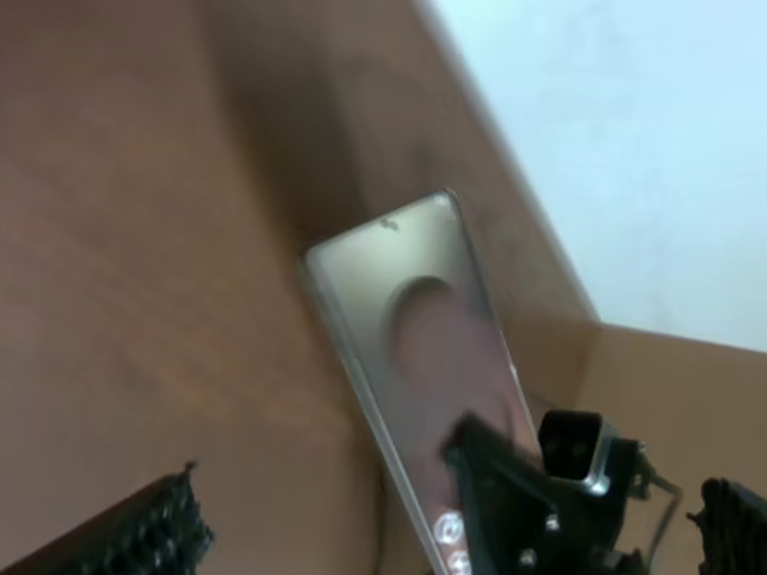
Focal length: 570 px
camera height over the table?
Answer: 289 millimetres
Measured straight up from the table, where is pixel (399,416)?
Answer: 173 millimetres
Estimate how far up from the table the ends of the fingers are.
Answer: 251 millimetres
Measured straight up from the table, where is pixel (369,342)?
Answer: 165 millimetres
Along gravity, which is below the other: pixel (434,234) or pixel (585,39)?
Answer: pixel (585,39)
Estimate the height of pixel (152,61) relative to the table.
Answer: 0 millimetres
